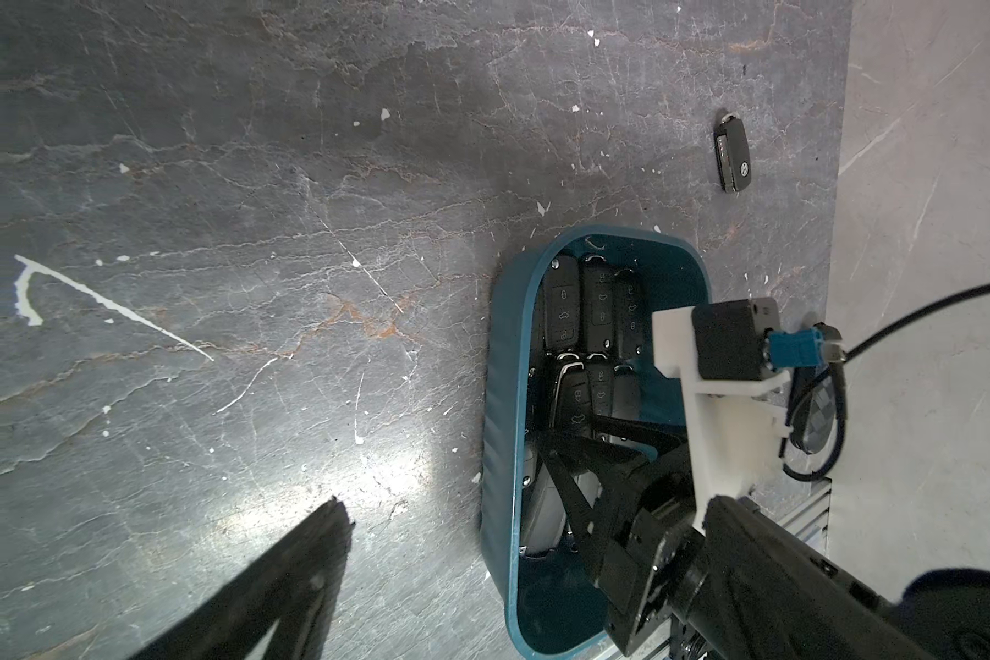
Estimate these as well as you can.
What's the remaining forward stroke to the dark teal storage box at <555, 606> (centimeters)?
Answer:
7.8 centimeters more.
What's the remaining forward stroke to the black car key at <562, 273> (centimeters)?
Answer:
17.6 centimeters more.
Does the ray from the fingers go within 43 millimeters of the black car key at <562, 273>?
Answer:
yes
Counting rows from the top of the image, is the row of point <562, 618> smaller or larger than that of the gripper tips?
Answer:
The row number is larger for point <562, 618>.
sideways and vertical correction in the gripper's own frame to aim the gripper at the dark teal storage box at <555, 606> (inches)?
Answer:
It's 0.8 inches to the right and 7.4 inches down in the gripper's frame.
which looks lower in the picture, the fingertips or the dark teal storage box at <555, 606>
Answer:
The dark teal storage box at <555, 606> is lower in the picture.
